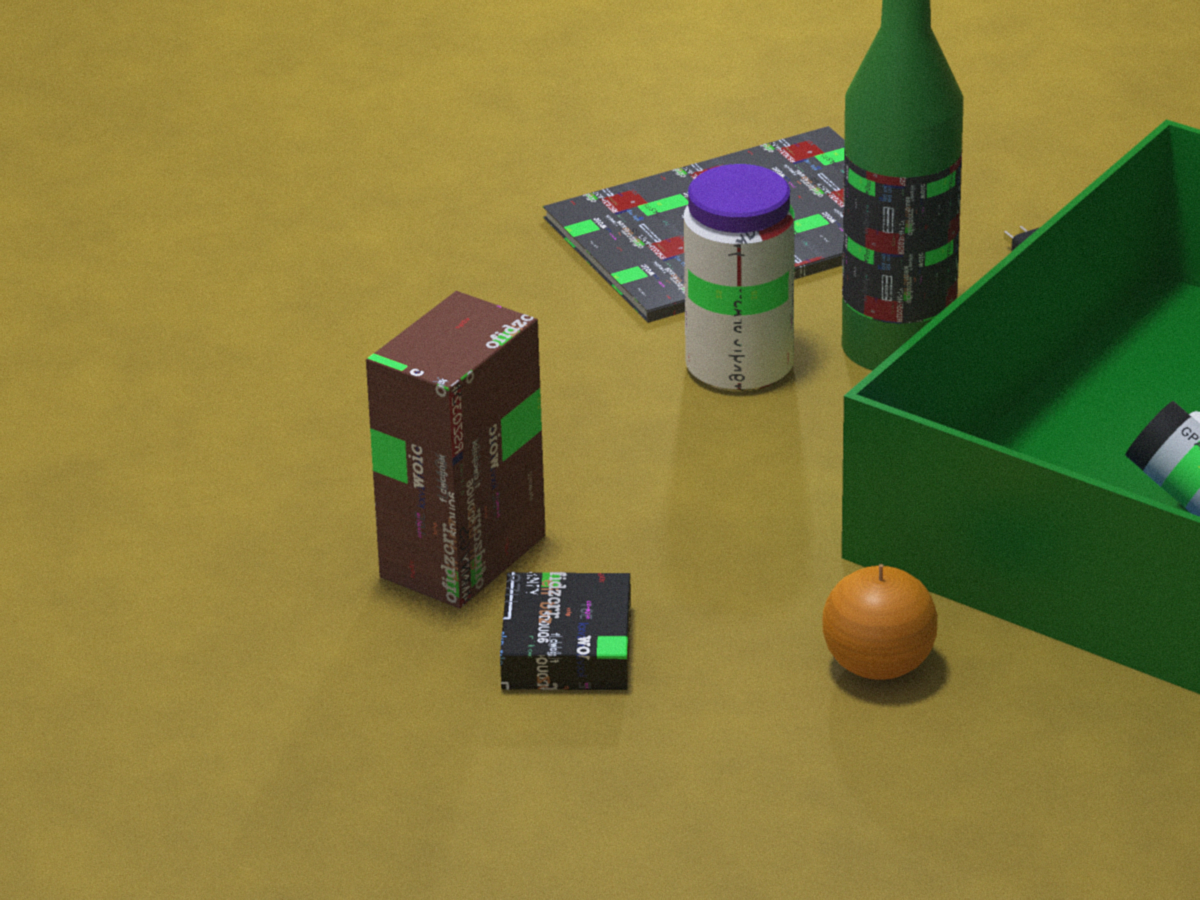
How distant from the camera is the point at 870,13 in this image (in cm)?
311.8

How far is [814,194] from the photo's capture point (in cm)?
287.8

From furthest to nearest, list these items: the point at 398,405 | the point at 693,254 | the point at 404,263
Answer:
the point at 404,263, the point at 693,254, the point at 398,405

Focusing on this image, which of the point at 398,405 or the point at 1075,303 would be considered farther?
the point at 1075,303

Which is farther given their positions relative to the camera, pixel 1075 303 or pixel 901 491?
pixel 1075 303

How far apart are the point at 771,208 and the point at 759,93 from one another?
416 mm

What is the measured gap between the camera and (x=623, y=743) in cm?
238.5

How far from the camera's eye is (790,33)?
309.5cm

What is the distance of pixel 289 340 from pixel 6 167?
323 millimetres

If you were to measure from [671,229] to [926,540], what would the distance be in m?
0.441

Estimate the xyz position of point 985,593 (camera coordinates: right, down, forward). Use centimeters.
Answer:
(23.2, 8.6, 247.5)

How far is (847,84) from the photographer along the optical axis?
3.028 meters

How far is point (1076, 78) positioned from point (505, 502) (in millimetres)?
731

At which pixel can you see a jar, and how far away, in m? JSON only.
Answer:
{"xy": [739, 277], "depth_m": 2.634}

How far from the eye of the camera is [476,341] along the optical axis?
96.40 inches

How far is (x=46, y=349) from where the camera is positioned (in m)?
2.751

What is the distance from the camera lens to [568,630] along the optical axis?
2.433 metres

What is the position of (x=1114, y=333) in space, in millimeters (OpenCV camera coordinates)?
(342, -77, 2733)
